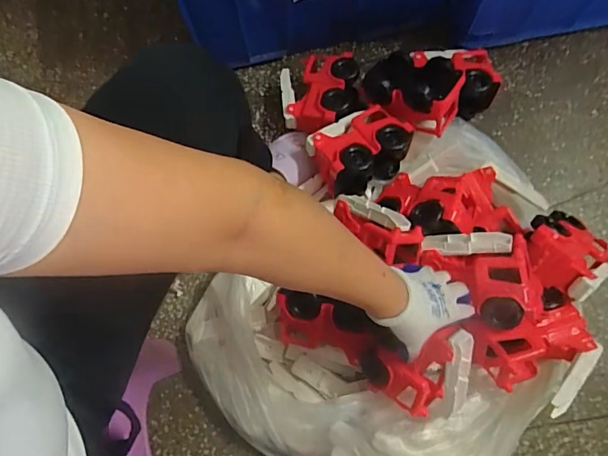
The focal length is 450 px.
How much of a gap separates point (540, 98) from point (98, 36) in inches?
35.46

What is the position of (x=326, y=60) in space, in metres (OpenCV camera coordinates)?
(0.041, -0.297, 0.792)

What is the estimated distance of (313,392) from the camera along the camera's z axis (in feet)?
2.168

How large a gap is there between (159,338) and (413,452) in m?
0.426

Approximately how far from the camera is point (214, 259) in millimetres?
295

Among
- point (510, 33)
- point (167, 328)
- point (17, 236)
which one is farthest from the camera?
point (510, 33)

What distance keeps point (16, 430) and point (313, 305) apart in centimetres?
46.2

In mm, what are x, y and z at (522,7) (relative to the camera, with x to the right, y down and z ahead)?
(373, -377, 762)

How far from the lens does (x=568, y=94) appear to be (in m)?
0.821

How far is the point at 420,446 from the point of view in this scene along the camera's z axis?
1.860 feet

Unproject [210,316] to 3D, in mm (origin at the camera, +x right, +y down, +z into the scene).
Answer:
(-148, 140, 705)

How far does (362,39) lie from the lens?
86.3cm

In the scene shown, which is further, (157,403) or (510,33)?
(510,33)

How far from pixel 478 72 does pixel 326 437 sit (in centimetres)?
62.9

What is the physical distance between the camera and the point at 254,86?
0.866 meters

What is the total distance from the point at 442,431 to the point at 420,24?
0.700 metres

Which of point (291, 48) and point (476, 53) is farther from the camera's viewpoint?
point (291, 48)

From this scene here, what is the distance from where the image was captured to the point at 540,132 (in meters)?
0.808

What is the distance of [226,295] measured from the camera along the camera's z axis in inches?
25.78

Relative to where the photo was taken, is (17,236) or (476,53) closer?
(17,236)

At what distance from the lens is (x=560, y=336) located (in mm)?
580

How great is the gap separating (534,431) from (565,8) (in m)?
0.699

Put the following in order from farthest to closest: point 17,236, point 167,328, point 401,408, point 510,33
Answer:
point 510,33 → point 167,328 → point 401,408 → point 17,236
